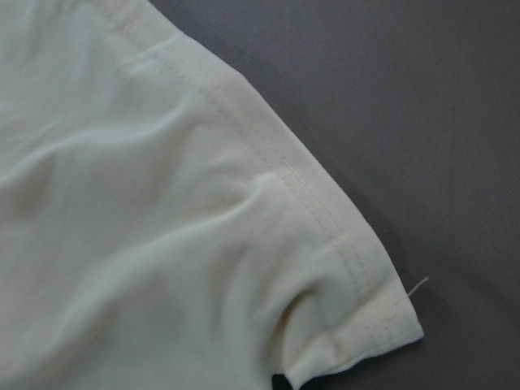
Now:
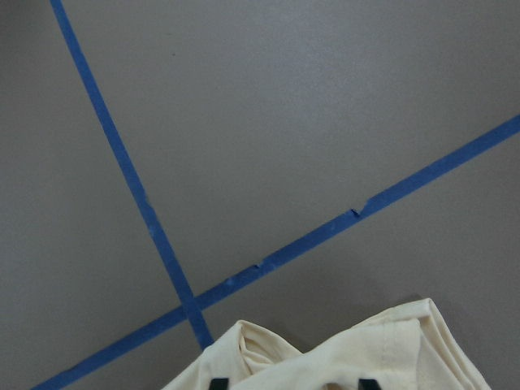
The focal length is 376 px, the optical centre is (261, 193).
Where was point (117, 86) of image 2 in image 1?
out of view
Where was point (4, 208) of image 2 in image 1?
out of view
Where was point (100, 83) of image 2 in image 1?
out of view
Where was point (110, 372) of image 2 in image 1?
out of view
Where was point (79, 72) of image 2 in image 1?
out of view
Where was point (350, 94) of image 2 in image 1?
out of view
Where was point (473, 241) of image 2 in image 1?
out of view
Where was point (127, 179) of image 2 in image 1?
out of view
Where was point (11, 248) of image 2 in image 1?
out of view
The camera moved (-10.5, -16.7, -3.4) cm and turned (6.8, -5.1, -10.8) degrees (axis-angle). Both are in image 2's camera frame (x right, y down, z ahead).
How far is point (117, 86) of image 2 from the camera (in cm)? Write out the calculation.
Match in image 1: out of view, so can't triangulate
Depth by eye ≈ 31.2 cm
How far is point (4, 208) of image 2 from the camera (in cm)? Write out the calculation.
Match in image 1: out of view, so can't triangulate
Depth by eye ≈ 30.4 cm
